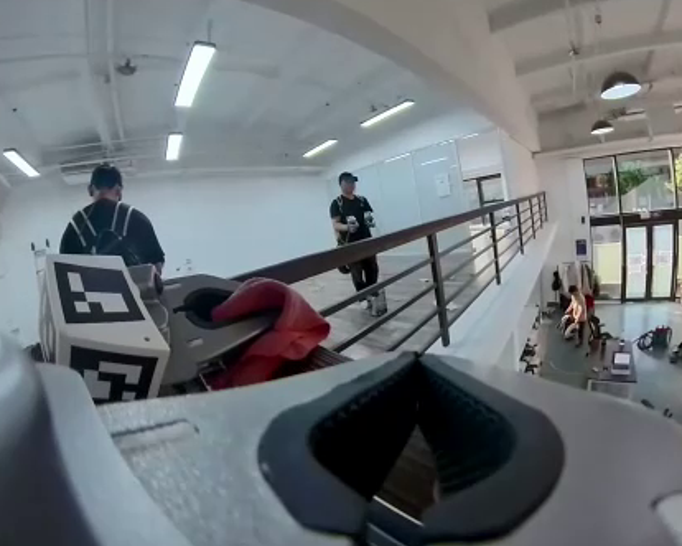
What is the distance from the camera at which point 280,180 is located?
671.2 centimetres

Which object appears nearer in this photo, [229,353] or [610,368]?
[229,353]

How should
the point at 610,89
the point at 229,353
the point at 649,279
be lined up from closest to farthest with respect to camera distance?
1. the point at 229,353
2. the point at 610,89
3. the point at 649,279

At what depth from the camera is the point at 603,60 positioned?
1797 mm

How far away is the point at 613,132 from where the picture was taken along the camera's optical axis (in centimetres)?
306.4

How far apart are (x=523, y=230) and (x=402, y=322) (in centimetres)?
319.0

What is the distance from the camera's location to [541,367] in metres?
3.805

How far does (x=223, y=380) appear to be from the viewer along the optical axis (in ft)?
0.719

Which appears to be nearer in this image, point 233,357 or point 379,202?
point 233,357

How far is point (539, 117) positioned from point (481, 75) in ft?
16.178

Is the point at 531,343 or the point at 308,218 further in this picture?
the point at 308,218

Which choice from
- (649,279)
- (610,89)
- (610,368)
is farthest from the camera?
(649,279)

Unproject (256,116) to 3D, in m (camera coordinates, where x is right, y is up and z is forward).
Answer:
(-1.995, 3.216, 4.843)

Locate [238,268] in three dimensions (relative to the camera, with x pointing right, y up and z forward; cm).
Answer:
(-257.8, 8.4, 640.5)

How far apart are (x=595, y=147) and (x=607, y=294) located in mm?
4305

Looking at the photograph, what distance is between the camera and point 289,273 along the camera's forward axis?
0.943 m

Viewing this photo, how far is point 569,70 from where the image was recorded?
2.433 m

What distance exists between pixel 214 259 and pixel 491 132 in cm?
691.5

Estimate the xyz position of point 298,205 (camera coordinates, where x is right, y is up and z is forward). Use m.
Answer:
(-1.237, 1.875, 7.092)

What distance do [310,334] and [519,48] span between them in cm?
508.0

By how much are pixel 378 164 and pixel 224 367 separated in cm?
608.4

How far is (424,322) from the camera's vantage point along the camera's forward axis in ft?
4.817

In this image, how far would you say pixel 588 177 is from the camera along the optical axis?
4.103 m
